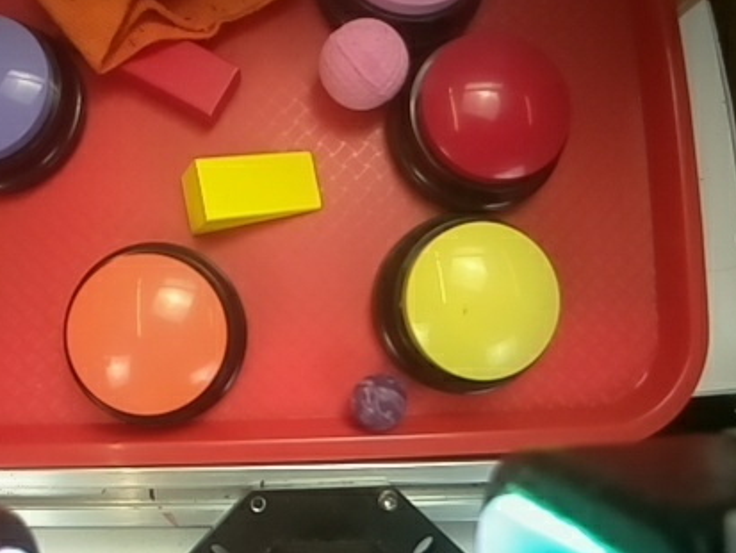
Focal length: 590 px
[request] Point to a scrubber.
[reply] I can't tell, because I don't see any scrubber.
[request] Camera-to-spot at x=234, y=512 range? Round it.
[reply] 26 centimeters
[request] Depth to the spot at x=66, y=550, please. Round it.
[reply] 25 centimeters
